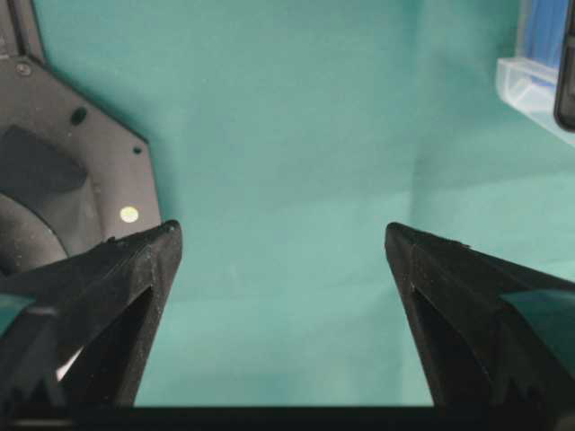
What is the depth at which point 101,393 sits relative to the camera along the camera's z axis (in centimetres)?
12.5

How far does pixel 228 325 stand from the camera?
1.473 feet

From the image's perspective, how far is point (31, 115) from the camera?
0.355 meters

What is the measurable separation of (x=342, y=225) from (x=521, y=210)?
0.138 meters

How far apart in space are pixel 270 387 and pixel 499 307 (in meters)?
0.412

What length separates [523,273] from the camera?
0.113 meters

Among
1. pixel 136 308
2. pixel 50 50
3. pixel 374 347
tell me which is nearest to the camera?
pixel 136 308

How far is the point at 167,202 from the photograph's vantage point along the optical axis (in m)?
0.395

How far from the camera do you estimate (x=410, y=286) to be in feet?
0.474

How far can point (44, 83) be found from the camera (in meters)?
0.335

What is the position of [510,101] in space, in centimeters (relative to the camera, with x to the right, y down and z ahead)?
(15.1, -7.2, 37.1)

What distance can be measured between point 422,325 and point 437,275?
19 millimetres

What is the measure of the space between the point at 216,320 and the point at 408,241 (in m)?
0.323

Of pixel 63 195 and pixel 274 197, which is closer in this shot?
pixel 63 195

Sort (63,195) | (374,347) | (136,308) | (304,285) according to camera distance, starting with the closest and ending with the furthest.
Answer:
(136,308)
(63,195)
(304,285)
(374,347)

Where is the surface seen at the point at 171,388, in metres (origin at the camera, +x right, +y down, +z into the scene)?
(-0.088, 0.146, 0.472)

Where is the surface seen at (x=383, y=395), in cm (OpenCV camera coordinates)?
(9.3, 16.2, 50.4)

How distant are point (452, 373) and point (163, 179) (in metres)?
0.292

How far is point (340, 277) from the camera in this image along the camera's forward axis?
441mm

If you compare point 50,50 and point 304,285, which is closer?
point 50,50

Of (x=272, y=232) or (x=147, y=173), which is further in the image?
(x=272, y=232)

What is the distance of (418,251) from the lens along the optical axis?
13.4 cm

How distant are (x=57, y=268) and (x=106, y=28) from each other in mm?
258
